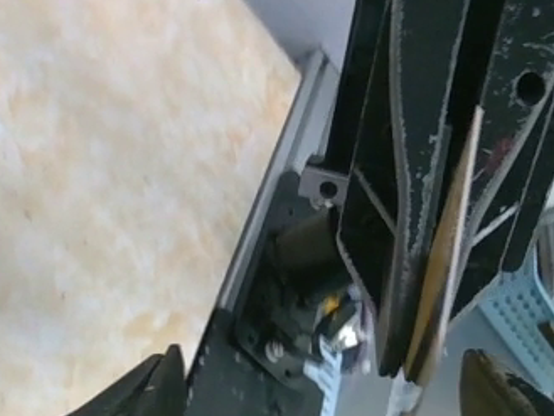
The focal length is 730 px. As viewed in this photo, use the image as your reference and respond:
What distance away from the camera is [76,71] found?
0.485m

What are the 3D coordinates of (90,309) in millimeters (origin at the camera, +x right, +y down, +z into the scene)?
(-104, 57, 411)

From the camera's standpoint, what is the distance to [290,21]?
30.41 inches

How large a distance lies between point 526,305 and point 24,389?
62.1 cm

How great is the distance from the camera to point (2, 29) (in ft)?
1.471

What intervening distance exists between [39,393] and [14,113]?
0.533ft

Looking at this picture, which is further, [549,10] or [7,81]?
[7,81]

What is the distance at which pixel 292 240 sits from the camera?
53.7 centimetres

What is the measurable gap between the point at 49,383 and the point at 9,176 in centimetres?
11.6

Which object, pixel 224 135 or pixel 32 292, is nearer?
pixel 32 292

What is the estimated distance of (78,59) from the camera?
19.34 inches

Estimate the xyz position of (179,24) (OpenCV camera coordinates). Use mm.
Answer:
(-78, -146, 607)

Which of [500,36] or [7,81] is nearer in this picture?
[500,36]

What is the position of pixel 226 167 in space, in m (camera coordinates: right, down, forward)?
(-0.038, -0.030, 0.575)

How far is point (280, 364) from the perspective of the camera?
1.653 ft

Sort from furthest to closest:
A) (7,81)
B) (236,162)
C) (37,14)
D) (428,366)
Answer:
1. (236,162)
2. (37,14)
3. (7,81)
4. (428,366)

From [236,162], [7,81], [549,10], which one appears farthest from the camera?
[236,162]

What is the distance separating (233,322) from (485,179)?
34.0 cm

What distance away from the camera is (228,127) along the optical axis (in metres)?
0.598

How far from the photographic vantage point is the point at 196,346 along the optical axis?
0.464m

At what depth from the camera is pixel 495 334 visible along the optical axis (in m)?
0.861

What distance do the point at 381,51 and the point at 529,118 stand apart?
4.9 cm

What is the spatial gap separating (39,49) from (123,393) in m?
0.392
